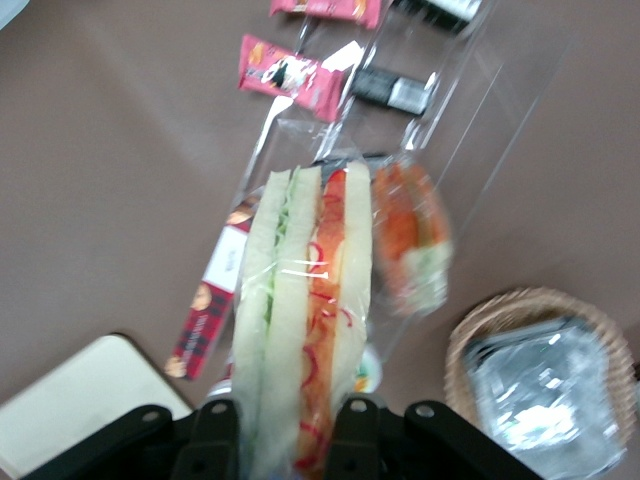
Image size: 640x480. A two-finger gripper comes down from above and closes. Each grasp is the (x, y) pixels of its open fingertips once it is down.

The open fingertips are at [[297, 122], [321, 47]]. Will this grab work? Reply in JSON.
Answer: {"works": true}

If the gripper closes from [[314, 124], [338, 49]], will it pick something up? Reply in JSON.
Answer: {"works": false, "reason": "blocked"}

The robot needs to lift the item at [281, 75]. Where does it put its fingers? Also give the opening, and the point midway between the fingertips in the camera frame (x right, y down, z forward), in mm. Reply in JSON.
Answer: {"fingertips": [[284, 108], [302, 49]], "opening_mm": 70, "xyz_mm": [-37, -190, 452]}

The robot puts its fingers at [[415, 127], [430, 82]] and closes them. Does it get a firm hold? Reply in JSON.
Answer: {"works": true}

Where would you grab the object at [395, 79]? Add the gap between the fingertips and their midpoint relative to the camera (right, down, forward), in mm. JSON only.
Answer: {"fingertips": [[378, 122], [395, 66]], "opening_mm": 54, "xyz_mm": [61, -143, 378]}

